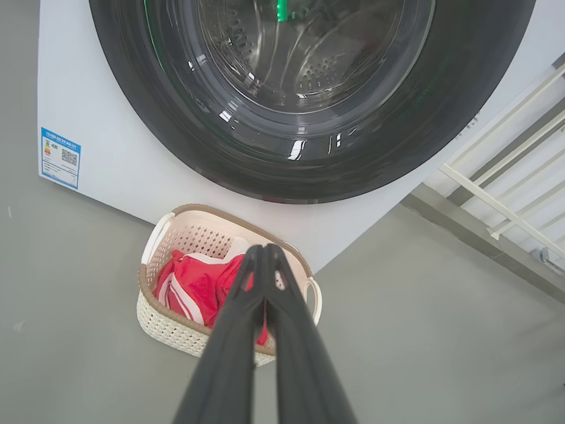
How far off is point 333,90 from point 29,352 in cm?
57.8

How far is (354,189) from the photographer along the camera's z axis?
0.47 meters

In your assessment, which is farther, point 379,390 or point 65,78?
point 379,390

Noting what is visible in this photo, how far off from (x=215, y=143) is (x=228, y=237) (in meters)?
0.20

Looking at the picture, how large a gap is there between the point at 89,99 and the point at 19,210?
0.23 m

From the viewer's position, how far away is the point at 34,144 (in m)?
0.53

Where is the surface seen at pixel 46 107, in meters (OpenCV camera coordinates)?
(-0.383, -0.172, 0.436)

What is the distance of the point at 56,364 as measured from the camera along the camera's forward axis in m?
0.36

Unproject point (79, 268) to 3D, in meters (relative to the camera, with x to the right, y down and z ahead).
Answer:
(-0.345, 0.096, 0.456)

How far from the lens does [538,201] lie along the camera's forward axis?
149.7 centimetres

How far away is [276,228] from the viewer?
58.6 centimetres

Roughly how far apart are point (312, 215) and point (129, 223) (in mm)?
370

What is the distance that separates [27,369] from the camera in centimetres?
33.8

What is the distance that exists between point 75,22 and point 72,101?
0.394 ft

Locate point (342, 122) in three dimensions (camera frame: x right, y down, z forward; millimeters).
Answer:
(92, -139, 455)

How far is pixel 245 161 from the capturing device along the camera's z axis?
470 mm

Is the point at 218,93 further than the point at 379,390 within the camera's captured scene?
No

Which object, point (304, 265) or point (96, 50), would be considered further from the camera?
point (304, 265)

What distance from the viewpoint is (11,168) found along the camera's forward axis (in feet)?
1.57

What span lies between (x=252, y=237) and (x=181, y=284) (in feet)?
0.57

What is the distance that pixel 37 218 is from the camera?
0.46 meters
